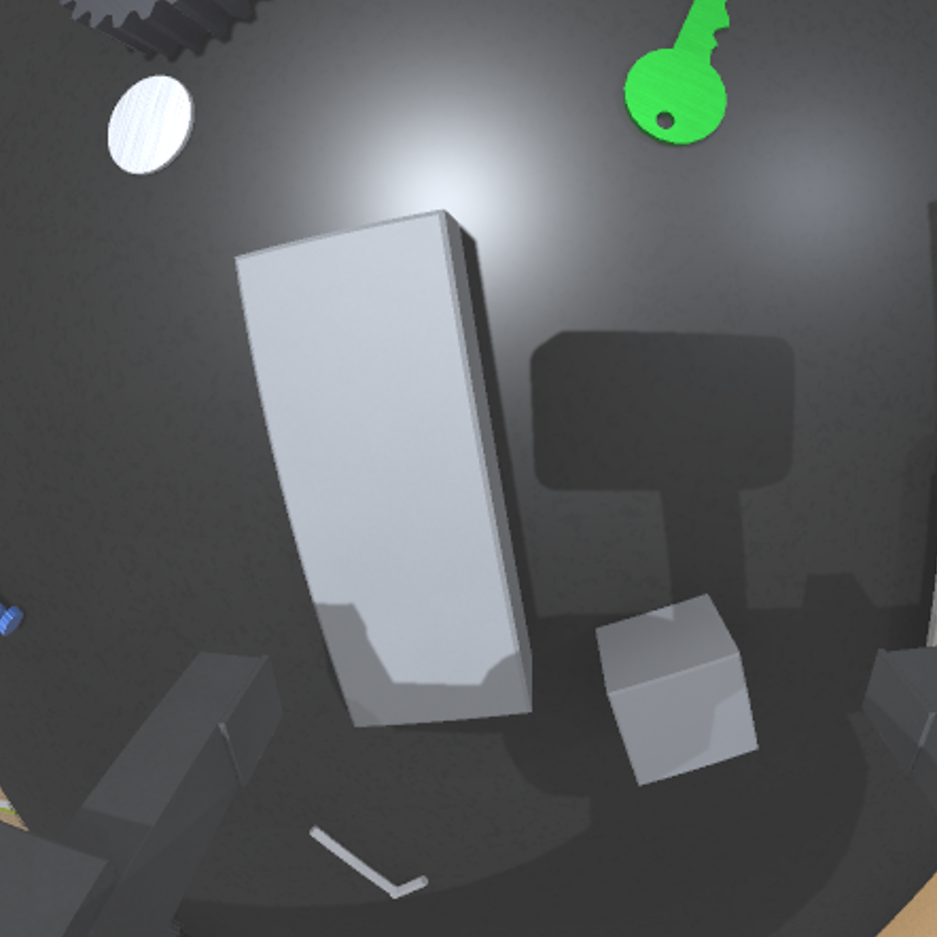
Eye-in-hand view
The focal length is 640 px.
Which way is the key at 683,77 from the fingertips, left or right, and how far? Reply in plain English.
Roughly 2.4 cm right.
From the camera, how far is the block at 391,467? Reply in plain English.
Roughly 11.4 cm from the viewpoint.
Relative to my fingertips, how far to the side is the block at 677,690? Reply in plain English.
2.2 cm right or so.
how much the gripper must go left-right, up-down and front-back for touching the coin? Reply in plain English.
9.5 cm left, 9.9 cm up and 5.8 cm forward in the gripper frame.
How far do the arm's fingertips sit from the hex key at 365,868? Reply in plain English.
The hex key at 365,868 is 13.9 cm away.
how far is the point at 43,249 away from the gripper tips
Reply in plain English.
My estimate: 16.3 cm.
Left or right of the gripper: the bolt at 7,613? Reply in plain English.
Left for the bolt at 7,613.
Left or right of the gripper: the block at 391,467? Reply in plain English.
Left!
